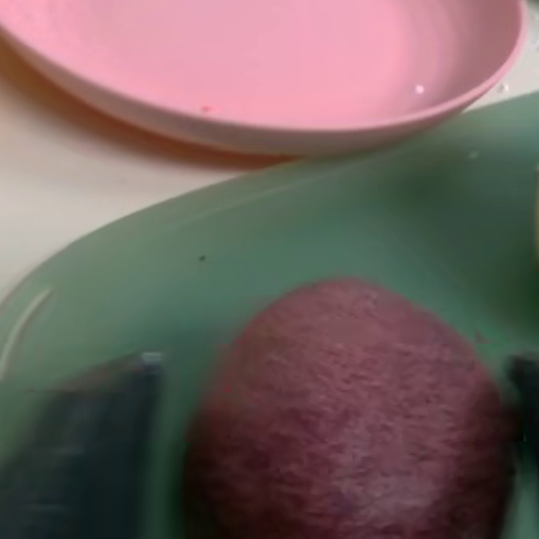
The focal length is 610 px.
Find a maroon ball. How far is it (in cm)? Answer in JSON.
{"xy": [350, 464], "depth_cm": 7.9}
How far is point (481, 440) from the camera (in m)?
0.087
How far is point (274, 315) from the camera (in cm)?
9.7
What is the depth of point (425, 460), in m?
0.082
